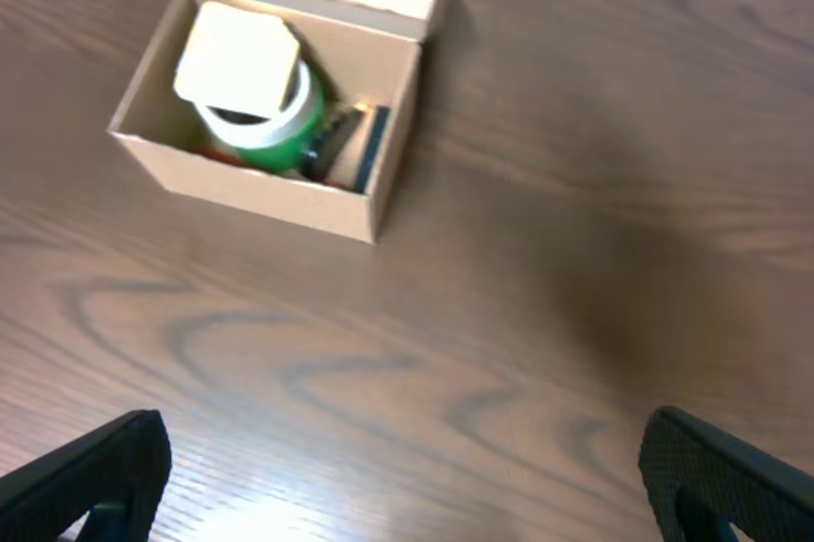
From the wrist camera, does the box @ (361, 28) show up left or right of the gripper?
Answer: Left.
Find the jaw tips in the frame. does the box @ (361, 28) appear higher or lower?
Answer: Higher.
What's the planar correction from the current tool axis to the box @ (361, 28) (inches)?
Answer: Left 1.3 inches, up 3.1 inches.
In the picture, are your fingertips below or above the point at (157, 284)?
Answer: Below.
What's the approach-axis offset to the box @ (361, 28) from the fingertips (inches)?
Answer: 13.5 inches.
